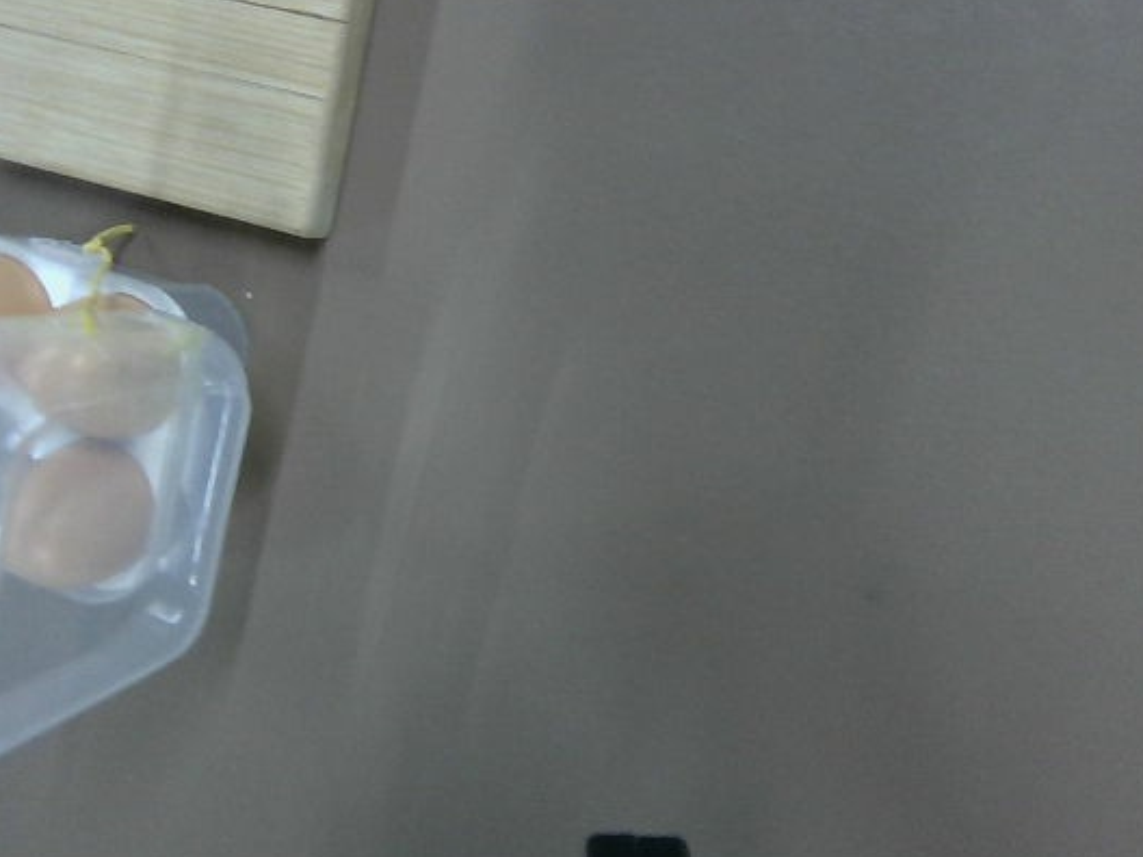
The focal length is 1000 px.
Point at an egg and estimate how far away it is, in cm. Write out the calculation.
Position in the image: (79, 518)
Edge pixels: (64, 590), (94, 442)
Size in pixels = √((94 − 64)² + (590 − 442)²) = 151 px
True size ≈ 4.0 cm
Depth = focal length × true size ÷ size in pixels = 1000 × 4.0 ÷ 151 = 26.5 cm
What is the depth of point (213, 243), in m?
0.33
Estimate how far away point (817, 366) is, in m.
0.29
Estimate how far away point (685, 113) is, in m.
0.29
